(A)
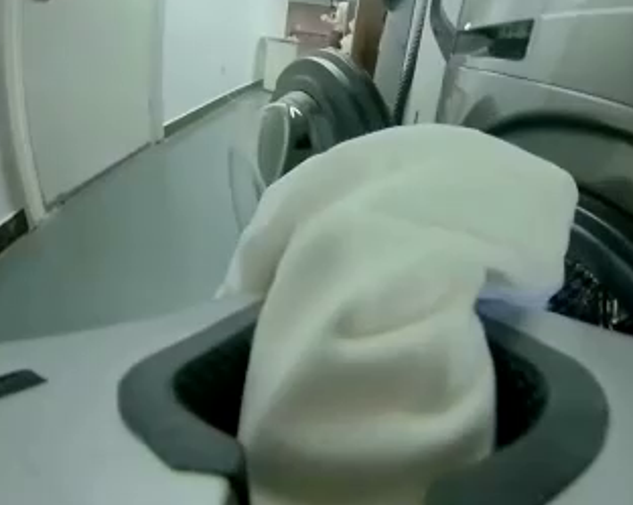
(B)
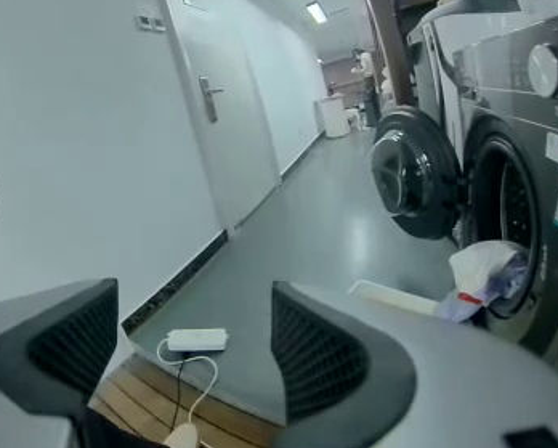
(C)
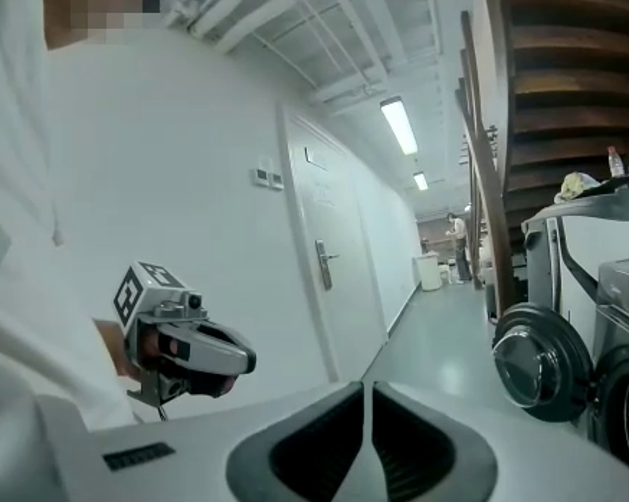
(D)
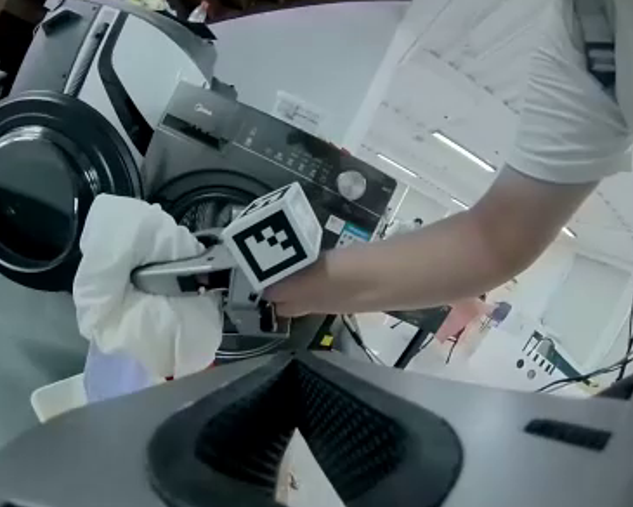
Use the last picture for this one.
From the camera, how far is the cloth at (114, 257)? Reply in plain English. 216 mm.
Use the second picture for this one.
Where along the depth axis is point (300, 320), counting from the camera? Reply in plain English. It's roughly 89 mm from the lens.
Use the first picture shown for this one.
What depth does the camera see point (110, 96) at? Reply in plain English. I'd say 1286 mm.
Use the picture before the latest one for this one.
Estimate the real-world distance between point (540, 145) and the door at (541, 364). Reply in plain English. Roughly 1586 mm.
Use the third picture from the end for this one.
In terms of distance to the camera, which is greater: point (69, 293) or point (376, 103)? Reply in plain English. My answer is point (376, 103).
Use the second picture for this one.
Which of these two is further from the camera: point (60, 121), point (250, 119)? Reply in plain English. It's point (250, 119).
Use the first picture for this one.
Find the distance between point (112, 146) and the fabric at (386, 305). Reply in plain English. Somewhere around 1826 mm.
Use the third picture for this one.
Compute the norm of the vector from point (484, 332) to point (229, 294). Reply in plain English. 2251 mm or so.
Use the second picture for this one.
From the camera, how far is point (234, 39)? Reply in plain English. Somewhere near 1791 mm.
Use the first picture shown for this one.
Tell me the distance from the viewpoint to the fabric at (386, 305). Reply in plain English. I'd estimate 80 mm.
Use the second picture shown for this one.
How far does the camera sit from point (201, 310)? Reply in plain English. It's 1106 mm away.
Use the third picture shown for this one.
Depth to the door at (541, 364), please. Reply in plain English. Estimated at 369 mm.
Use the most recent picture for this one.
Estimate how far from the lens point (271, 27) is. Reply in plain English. Approximately 1552 mm.
